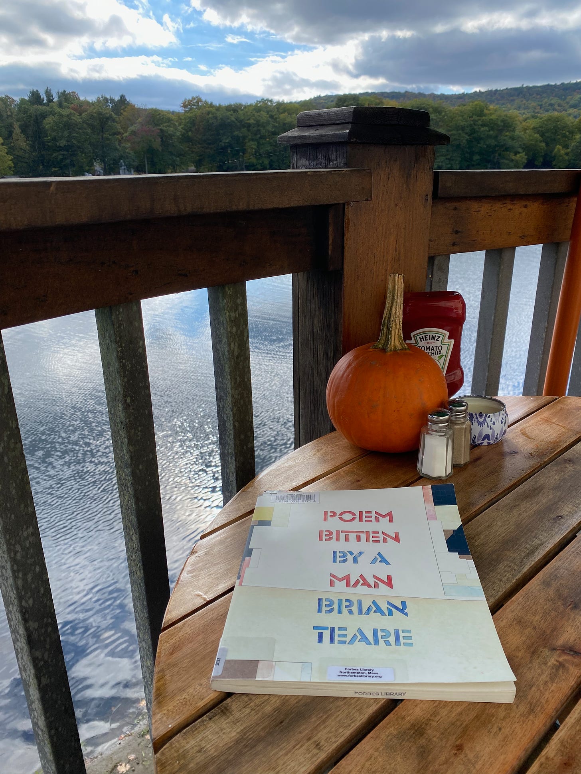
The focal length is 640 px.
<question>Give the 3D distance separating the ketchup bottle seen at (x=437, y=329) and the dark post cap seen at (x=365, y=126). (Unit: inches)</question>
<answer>I'd say 11.5 inches.</answer>
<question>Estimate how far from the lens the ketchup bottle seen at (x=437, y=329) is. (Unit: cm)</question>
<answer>It's roughly 91.0 centimeters from the lens.</answer>
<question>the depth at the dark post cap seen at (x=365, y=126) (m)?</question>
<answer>Estimated at 0.834 meters.</answer>
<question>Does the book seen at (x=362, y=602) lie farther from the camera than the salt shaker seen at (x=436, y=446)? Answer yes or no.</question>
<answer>No.</answer>
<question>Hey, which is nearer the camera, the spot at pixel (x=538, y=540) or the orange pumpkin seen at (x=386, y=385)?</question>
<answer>Looks like the spot at pixel (x=538, y=540).</answer>
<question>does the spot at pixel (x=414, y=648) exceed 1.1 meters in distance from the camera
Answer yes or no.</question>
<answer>No.</answer>
